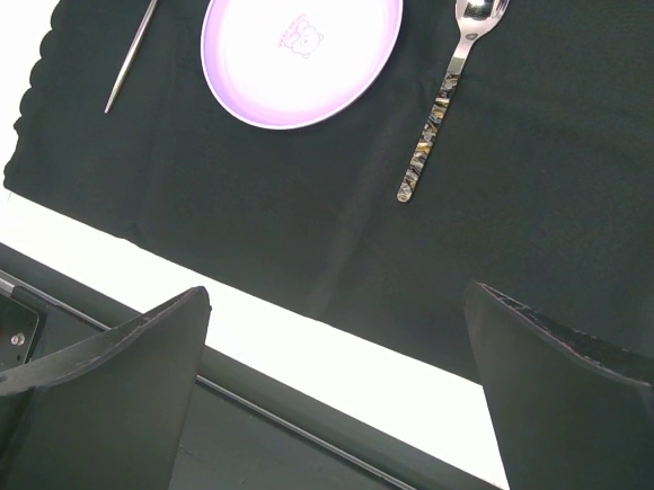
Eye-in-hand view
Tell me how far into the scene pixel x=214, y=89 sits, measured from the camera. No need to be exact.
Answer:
42cm.
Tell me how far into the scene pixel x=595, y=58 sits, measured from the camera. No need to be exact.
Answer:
33cm.
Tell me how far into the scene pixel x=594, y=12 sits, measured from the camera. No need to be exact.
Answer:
33cm.
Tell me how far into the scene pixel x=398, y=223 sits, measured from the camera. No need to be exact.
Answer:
37cm.
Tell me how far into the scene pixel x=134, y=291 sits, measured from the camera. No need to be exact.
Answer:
47cm.
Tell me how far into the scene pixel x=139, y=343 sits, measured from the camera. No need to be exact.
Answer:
10cm.
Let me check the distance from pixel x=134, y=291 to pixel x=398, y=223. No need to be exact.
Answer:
29cm.
